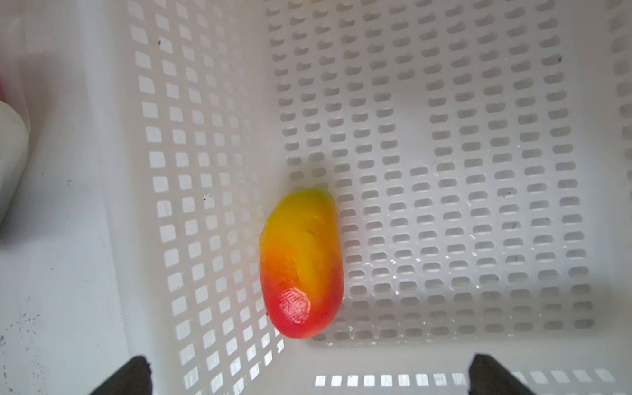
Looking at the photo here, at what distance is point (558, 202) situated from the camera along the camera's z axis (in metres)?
0.187

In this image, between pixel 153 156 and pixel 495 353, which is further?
pixel 495 353

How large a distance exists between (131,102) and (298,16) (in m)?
0.127

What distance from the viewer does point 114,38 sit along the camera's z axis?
0.128 m

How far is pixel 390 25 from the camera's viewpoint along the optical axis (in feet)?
0.654

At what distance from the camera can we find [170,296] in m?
0.139

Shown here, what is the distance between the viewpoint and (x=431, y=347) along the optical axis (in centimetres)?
20.6

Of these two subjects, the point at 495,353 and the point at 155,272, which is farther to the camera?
the point at 495,353

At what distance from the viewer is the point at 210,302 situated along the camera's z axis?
0.525ft

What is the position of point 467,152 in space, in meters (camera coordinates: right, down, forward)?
(0.092, -0.026, 0.196)

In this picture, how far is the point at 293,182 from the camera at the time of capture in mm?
218

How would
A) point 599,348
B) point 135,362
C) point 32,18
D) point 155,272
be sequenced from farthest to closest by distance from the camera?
point 32,18
point 599,348
point 155,272
point 135,362

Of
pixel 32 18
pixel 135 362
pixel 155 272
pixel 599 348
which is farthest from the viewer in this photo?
pixel 32 18

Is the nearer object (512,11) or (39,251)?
(512,11)

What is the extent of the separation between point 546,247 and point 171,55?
0.748 ft

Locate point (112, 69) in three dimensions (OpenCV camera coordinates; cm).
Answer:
(-8.3, -4.9, 12.8)

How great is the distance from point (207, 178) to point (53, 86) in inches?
8.01

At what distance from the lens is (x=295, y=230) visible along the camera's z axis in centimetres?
17.6

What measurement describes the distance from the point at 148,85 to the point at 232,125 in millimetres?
56

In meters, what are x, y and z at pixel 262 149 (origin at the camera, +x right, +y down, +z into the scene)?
(-0.036, -0.030, 0.213)

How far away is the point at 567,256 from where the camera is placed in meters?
0.188

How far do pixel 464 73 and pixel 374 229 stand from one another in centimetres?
10.4

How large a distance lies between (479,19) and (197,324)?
0.727 feet
